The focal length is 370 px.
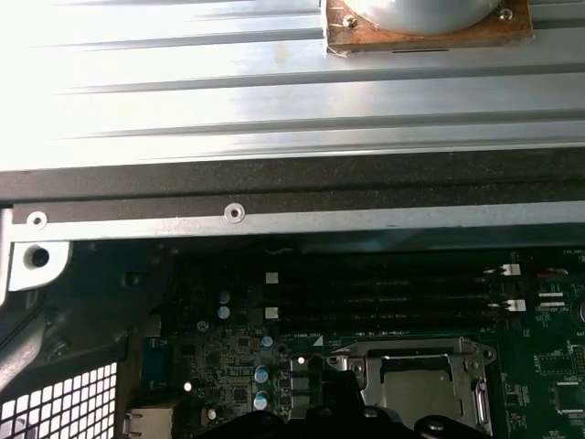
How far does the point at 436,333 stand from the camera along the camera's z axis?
8.78 inches

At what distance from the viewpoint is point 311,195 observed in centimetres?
8.8

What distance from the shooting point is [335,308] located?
0.227 meters

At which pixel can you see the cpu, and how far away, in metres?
(422, 392), 0.209 metres

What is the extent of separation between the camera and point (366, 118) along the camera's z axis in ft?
0.899

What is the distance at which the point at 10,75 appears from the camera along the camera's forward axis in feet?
0.951

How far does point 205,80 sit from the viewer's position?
285mm

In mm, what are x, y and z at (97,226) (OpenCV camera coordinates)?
(-48, 1, 89)

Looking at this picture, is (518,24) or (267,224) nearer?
(267,224)

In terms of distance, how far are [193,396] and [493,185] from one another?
8.18 inches

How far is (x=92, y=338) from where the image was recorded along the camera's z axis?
0.138 meters

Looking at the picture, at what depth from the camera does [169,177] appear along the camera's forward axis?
0.089 metres

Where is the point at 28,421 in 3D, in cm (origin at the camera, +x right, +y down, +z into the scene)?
(-9.6, 7.2, 13.0)

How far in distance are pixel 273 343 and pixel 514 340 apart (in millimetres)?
148

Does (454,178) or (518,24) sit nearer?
(454,178)

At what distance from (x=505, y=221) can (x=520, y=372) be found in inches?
7.13

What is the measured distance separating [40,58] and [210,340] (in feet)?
0.872
